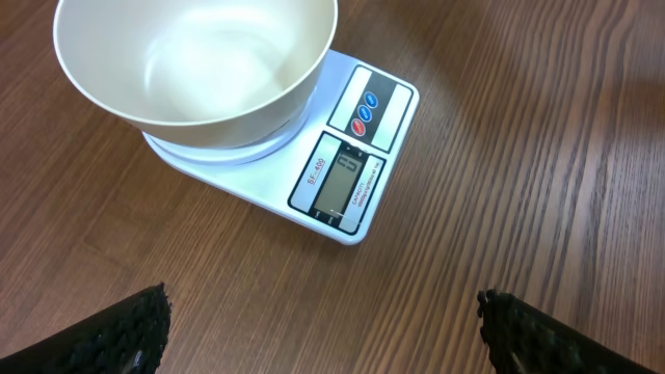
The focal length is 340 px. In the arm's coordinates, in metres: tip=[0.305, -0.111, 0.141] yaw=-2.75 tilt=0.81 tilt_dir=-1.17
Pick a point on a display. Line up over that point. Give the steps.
Display: at (336, 191)
Spot straight below the gripper: (331, 310)
Offset right in the image ≈ 0.002 m
Offset up in the image ≈ 0.084 m
Image right, in the arm's axes = (cos(yaw), sin(yaw)) = (cos(-2.75), sin(-2.75)) = (-0.924, -0.382)
Image up, in the arm's axes = (-sin(yaw), cos(yaw)) = (0.382, -0.924)
Move = offset right · image right + offset up · image up = 0.002 · (-0.924, -0.382) + 0.084 · (0.382, -0.924) = (0.030, -0.078) m
New position = tip + move = (0.305, -0.111) + (0.030, -0.078) = (0.335, -0.189) m
Distance to move = √(0.030² + (-0.078)²) = 0.084 m
Already lined up (within 0.02 m)? 0.084 ≥ 0.02, so no
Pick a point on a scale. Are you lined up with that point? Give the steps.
Scale: at (310, 172)
Spot straight below the gripper: (331, 310)
Offset right in the image ≈ -0.018 m
Offset up in the image ≈ 0.098 m
Image right, in the arm's axes = (cos(yaw), sin(yaw)) = (cos(-2.75), sin(-2.75)) = (-0.924, -0.382)
Image up, in the arm's axes = (-sin(yaw), cos(yaw)) = (0.382, -0.924)
Move = offset right · image right + offset up · image up = -0.018 · (-0.924, -0.382) + 0.098 · (0.382, -0.924) = (0.054, -0.084) m
New position = tip + move = (0.305, -0.111) + (0.054, -0.084) = (0.359, -0.195) m
Distance to move = √(0.054² + (-0.084)²) = 0.100 m
Lined up (within 0.02 m)? 0.100 ≥ 0.02, so no
